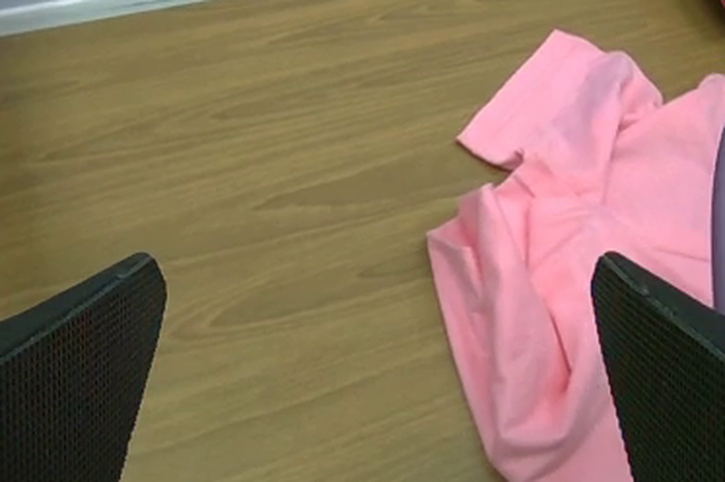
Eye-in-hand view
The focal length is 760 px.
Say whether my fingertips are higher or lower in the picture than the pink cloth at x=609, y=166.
lower
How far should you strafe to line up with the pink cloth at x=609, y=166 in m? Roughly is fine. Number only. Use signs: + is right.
+0.16
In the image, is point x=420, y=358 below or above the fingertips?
below
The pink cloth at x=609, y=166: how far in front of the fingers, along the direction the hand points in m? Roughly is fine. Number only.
0.29
